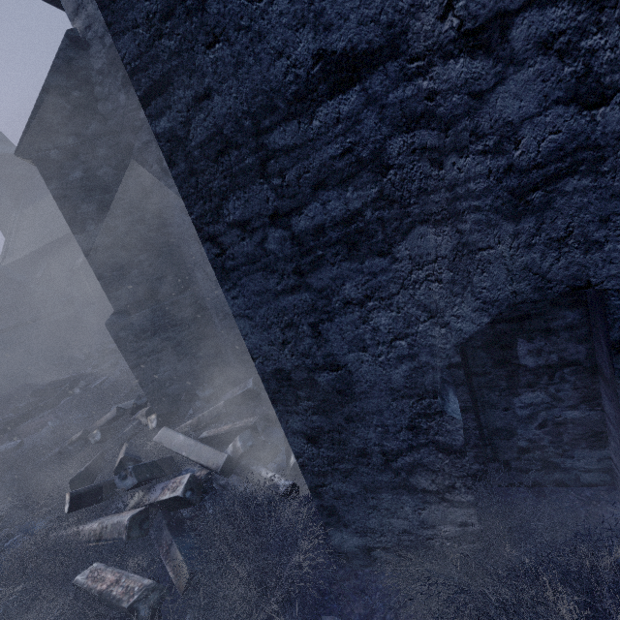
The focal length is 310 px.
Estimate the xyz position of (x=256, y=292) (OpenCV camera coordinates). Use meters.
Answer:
(-0.32, -0.11, 1.86)

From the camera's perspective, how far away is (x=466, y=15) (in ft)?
3.85

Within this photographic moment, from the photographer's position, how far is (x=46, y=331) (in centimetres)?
1558

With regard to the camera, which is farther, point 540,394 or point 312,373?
point 540,394

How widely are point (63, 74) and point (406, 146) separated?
17.3 feet

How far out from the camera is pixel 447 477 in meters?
1.93

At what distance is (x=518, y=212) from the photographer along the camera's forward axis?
134cm

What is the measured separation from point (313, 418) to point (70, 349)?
18951 millimetres

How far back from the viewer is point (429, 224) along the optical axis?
4.79 feet

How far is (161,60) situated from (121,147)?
378 cm

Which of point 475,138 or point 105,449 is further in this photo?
point 105,449

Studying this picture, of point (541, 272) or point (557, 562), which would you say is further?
point (557, 562)

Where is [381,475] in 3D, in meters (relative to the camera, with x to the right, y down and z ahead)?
(0.48, 1.10, 2.07)

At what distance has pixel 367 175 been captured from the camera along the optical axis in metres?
1.46

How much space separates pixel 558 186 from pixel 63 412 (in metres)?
10.5

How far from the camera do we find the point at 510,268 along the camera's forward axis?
143 cm

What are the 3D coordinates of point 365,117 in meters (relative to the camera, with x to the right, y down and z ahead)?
(0.25, -0.86, 1.38)

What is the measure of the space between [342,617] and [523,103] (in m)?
3.23

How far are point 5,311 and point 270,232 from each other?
61.8 feet

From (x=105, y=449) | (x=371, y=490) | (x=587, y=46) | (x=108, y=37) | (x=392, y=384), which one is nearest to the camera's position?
(x=587, y=46)

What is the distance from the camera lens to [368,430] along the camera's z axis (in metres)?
1.98

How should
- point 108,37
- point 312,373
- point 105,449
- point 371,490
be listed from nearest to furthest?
point 312,373
point 371,490
point 108,37
point 105,449

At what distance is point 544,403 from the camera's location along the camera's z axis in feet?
7.70
